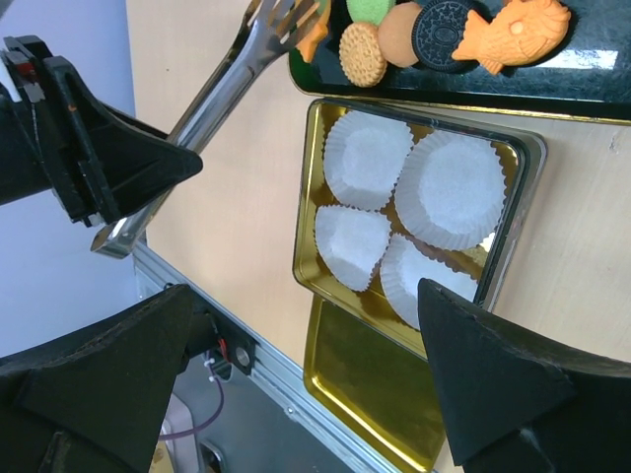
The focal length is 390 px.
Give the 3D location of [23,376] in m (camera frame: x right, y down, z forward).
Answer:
(-0.050, 0.023, 0.065)

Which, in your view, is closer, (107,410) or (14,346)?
(107,410)

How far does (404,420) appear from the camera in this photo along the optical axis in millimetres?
399

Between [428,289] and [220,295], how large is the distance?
0.508 metres

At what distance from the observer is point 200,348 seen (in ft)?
1.959

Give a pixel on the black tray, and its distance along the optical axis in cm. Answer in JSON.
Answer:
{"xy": [552, 83], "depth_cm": 23.7}

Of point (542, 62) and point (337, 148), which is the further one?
point (337, 148)

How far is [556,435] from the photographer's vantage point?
0.063m

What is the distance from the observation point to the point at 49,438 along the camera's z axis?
70 mm

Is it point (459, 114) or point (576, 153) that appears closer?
point (576, 153)

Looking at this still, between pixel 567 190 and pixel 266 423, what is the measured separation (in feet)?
1.743

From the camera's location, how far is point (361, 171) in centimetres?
34.9

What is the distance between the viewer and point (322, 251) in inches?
15.32

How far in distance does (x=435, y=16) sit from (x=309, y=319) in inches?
13.21

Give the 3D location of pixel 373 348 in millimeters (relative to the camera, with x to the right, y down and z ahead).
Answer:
(58, 113, 404)

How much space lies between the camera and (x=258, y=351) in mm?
565

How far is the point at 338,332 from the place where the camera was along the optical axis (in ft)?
1.421

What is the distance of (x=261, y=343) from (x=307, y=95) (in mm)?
352
